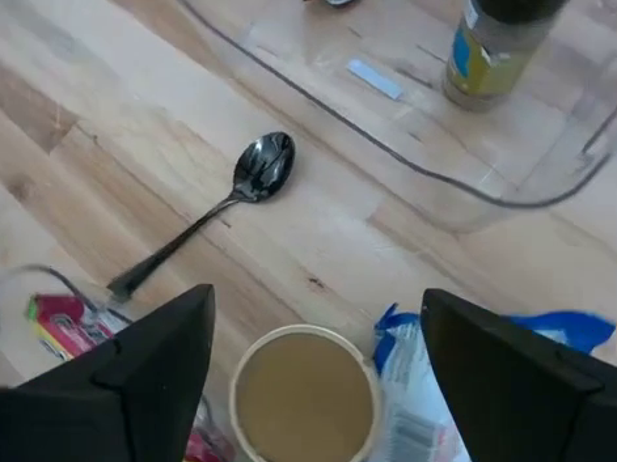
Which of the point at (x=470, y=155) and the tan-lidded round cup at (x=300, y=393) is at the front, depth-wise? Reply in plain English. Of the point at (x=470, y=155) and the tan-lidded round cup at (x=300, y=393), nearest the camera position is the tan-lidded round cup at (x=300, y=393).
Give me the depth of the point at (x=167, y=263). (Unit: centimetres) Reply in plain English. The point at (x=167, y=263) sits 29.9 cm from the camera.
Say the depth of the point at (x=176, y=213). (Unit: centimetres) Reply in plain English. In this image, the depth of the point at (x=176, y=213) is roughly 30.6 cm.
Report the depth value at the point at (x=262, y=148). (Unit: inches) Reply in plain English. The point at (x=262, y=148) has a depth from the camera of 11.2 in.
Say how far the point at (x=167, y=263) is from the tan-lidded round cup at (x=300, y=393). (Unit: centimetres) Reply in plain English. As the crow flies, the point at (x=167, y=263) to the tan-lidded round cup at (x=300, y=393) is 17.2 cm.
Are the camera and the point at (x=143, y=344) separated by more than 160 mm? no
